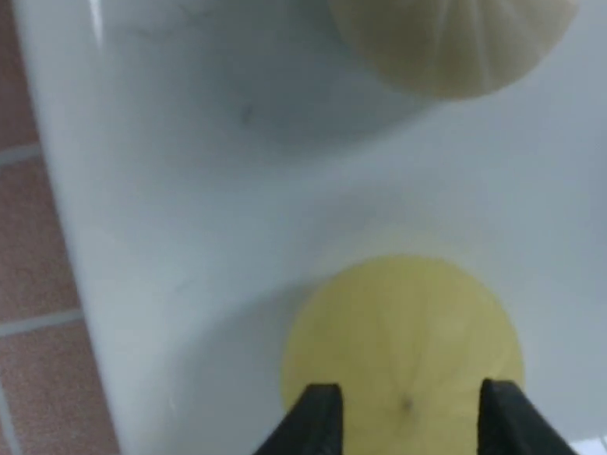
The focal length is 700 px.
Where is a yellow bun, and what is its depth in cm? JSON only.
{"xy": [453, 20], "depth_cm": 12.3}
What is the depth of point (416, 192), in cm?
17.3
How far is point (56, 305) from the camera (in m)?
0.178
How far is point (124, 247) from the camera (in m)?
0.160
